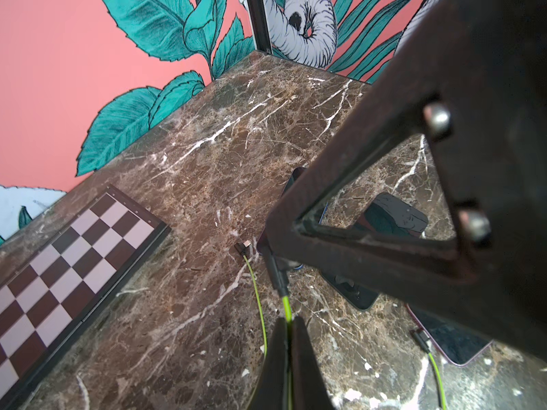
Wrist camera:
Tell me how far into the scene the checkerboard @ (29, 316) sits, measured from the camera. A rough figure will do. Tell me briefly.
Close to 28 cm.
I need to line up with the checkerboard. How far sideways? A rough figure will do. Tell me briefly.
Should be 32 cm to the left.
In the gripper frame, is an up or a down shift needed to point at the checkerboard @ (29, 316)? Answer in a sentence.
The gripper should go down.
